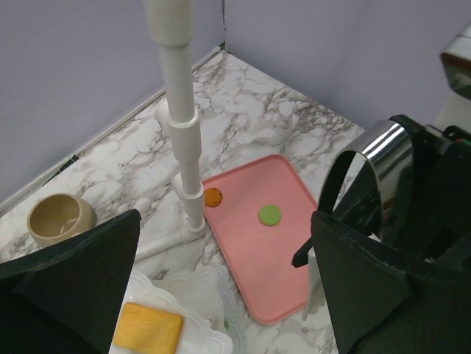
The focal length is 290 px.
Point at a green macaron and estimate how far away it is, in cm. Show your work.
Pixel: (269, 214)
Endpoints: (258, 215), (281, 215)
Apparent size = 281 - 258 = 23 px
True size ≈ 4.7 cm
Depth = focal length × true size / apparent size = 290 × 4.7 / 23 = 59.3 cm
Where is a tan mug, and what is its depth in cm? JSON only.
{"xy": [60, 218], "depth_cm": 52.3}
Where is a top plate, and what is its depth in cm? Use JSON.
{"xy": [193, 291], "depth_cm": 37.2}
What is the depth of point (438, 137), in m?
0.18
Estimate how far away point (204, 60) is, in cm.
83.3
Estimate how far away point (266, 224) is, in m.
0.58
